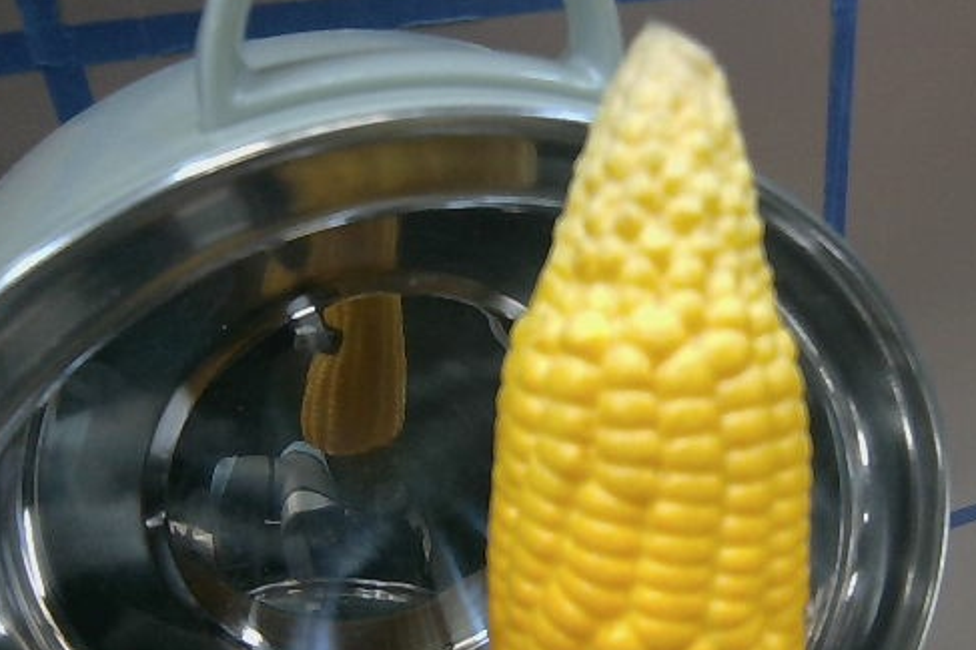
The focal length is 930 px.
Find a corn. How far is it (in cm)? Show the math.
Position in the image: (654, 486)
Edge pixels: (495, 460), (808, 468)
Size in the image = √((808 − 495)² + (468 − 460)²) = 313 px
True size ≈ 3.7 cm
Distance = focal length × true size / size in the image = 930 × 3.7 / 313 = 11.0 cm
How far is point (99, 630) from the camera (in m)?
0.25
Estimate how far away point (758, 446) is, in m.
0.10
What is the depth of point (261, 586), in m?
0.28
